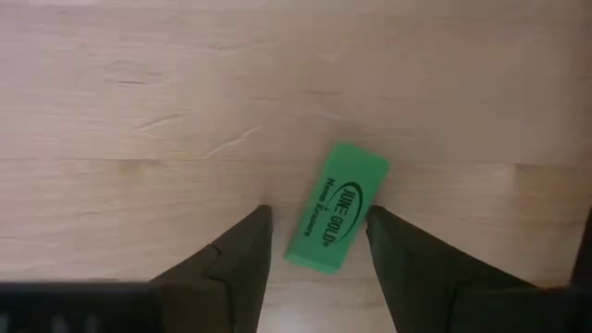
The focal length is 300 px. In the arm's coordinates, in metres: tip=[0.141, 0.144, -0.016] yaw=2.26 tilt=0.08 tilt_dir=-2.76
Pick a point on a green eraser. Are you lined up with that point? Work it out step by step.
Green eraser: pixel (337, 207)
Going straight down, the gripper lands at: (322, 216)
Gap right in the picture ≈ 0.004 m
Gap up in the picture ≈ 0.005 m
Picture right, in the arm's axes = (cos(yaw), sin(yaw)) = (cos(2.26), sin(2.26)) = (-0.636, 0.772)
Picture up, in the arm's axes = (-sin(yaw), cos(yaw)) = (-0.772, -0.636)
Move = gap right · picture right + gap up · picture up = 0.004 · (-0.636, 0.772) + 0.005 · (-0.772, -0.636) = (-0.006, 0.000) m
New position = tip + move = (0.141, 0.144) + (-0.006, 0.000) = (0.135, 0.144) m
Distance to move = √((-0.006)² + 0.000²) = 0.006 m
Lined up (within 0.02 m)? 0.006 < 0.02, so yes
